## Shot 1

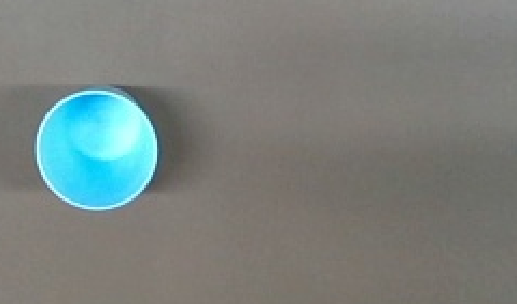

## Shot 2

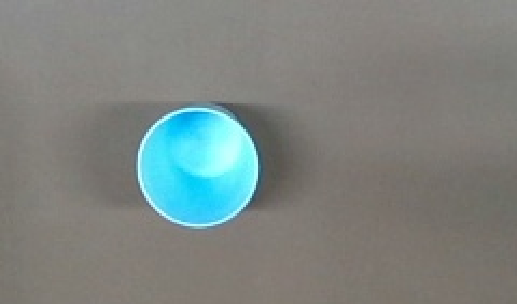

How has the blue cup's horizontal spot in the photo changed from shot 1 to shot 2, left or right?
right
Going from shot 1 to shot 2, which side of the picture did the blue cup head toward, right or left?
right
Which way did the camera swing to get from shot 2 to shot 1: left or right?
right
